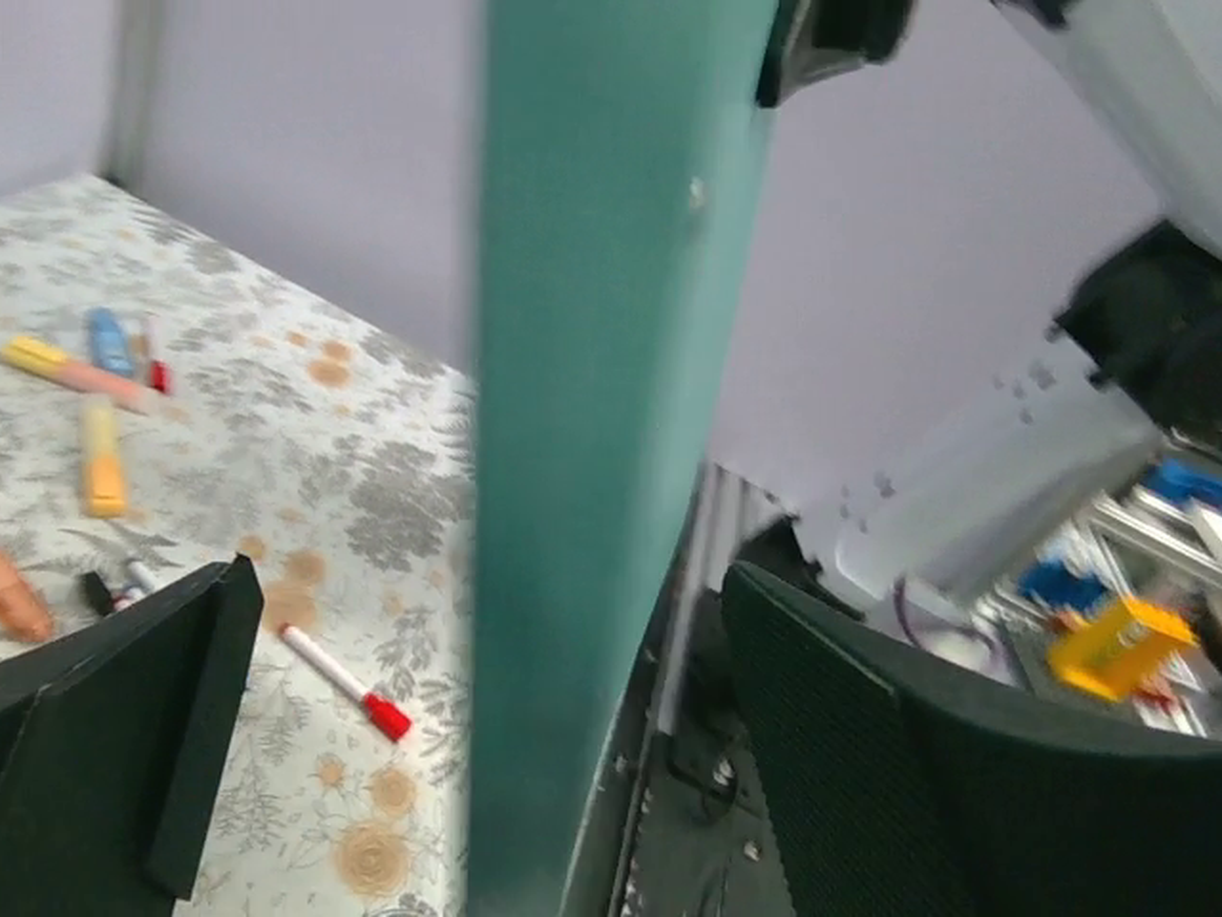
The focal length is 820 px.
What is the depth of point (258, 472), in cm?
63.2
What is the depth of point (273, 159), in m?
0.869
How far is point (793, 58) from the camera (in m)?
0.212
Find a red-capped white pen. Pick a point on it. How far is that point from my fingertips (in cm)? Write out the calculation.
Where the fingertips would meet: at (482, 571), depth ≈ 14.9 cm
Red-capped white pen: at (392, 721), depth ≈ 50.3 cm
Forward = object depth - fingertip depth = 50.3 - 14.9 = 35.4 cm
Right of the fingertips ≈ -6.1 cm
Down from the fingertips ≈ 13.7 cm
Distance = sqrt(forward^2 + right^2 + down^2) = sqrt(35.4^2 + (-6.1)^2 + 13.7^2) = 38.4 cm
